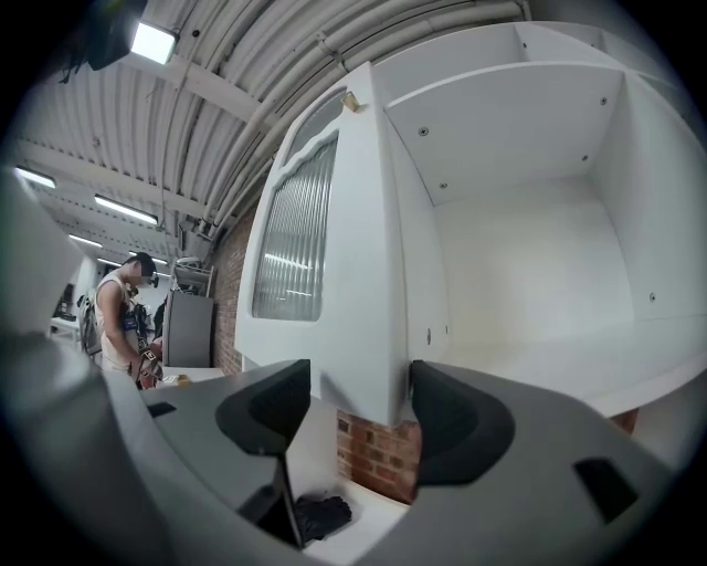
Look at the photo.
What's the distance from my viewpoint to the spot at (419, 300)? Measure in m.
0.115

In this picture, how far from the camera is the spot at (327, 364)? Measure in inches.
4.1

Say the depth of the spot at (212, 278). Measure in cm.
214.9

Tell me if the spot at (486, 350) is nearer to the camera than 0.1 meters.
No

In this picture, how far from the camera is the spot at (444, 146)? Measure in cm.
20.7

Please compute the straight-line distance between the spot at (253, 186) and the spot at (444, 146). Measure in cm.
176.4

